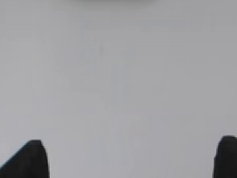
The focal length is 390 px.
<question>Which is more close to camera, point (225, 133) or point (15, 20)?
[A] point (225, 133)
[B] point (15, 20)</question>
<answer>A</answer>
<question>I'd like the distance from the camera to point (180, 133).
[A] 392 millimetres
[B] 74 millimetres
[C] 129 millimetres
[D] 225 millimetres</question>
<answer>A</answer>
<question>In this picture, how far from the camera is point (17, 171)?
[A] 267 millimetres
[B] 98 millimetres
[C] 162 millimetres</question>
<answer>B</answer>
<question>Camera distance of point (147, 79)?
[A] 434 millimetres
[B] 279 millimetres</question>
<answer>A</answer>
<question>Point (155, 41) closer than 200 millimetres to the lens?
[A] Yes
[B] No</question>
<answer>B</answer>
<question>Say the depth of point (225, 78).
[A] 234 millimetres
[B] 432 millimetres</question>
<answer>B</answer>
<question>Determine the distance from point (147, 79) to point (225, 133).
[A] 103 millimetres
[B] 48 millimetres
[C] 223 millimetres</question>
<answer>A</answer>
